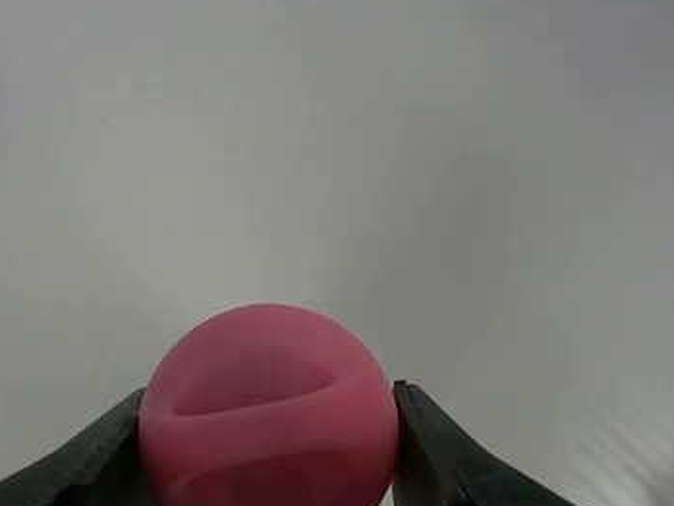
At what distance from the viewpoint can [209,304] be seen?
272 mm

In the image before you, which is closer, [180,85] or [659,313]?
[659,313]

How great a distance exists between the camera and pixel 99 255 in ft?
0.927

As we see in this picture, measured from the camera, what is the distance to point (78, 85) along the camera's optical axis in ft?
1.004

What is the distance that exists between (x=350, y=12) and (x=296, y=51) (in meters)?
0.026

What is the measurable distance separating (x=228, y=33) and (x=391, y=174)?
0.089m

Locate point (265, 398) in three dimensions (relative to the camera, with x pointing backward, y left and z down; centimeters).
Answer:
(-11.2, 1.1, 2.2)

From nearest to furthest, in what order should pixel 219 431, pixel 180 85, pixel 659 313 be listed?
1. pixel 219 431
2. pixel 659 313
3. pixel 180 85

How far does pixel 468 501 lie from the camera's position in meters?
0.087

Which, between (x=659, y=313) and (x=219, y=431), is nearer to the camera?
(x=219, y=431)

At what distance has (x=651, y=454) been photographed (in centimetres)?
24.2

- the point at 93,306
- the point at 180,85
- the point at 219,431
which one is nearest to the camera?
the point at 219,431

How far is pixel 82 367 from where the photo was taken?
0.270 metres

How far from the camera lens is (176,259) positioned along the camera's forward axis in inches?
10.98

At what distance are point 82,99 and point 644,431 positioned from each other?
0.240m

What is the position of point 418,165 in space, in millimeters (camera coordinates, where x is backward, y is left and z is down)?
(-281, -29, -31)

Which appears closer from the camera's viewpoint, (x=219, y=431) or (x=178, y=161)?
(x=219, y=431)

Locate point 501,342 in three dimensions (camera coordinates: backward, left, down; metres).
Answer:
(-0.258, -0.055, 0.030)

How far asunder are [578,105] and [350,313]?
0.366 feet

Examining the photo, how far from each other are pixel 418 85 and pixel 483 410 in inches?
4.79

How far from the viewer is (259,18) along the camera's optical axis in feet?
1.006

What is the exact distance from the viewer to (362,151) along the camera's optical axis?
285 mm

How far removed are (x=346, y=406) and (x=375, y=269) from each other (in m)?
0.160
